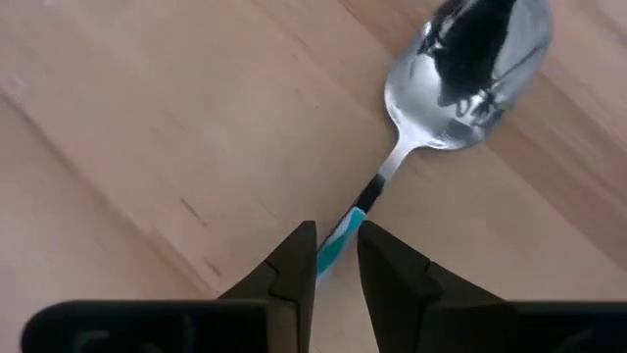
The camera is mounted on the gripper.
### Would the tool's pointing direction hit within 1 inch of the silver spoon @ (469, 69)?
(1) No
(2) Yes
(1)

